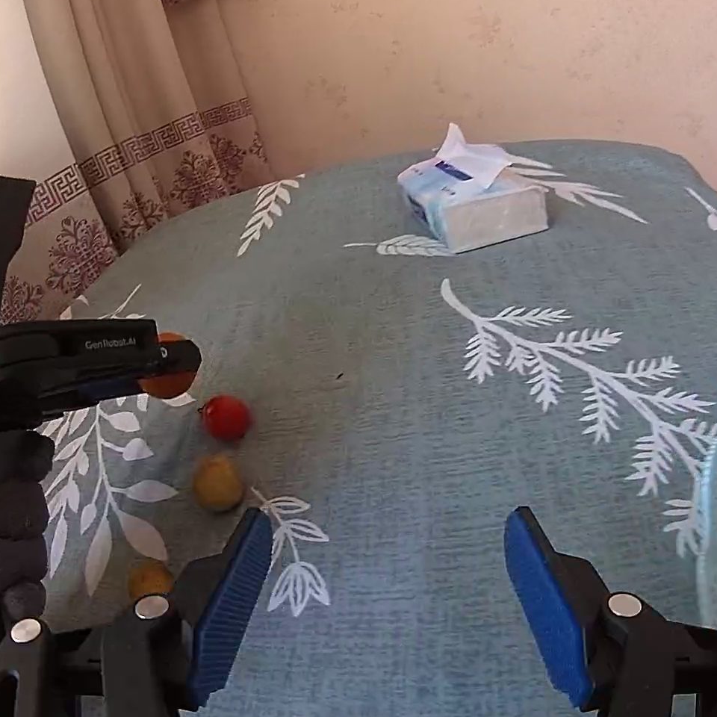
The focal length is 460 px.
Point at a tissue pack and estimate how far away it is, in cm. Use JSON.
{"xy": [465, 192], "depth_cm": 32.0}
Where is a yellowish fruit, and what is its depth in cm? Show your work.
Location: (216, 485)
Endpoints: (203, 458), (229, 509)
Size in pixels = √((229 - 203)² + (509 - 458)²) = 57 px
Real size ≈ 2.7 cm
Depth = focal length × real size / size in pixels = 460 × 2.7 / 57 = 21.8 cm
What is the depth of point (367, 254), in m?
0.372
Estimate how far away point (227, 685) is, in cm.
14.7
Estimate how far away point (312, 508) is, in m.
0.207
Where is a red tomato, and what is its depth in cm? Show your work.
Location: (225, 414)
Endpoints: (210, 433), (242, 401)
Size in pixels = √((242 - 210)² + (433 - 401)²) = 45 px
Real size ≈ 2.6 cm
Depth = focal length × real size / size in pixels = 460 × 2.6 / 45 = 26.6 cm
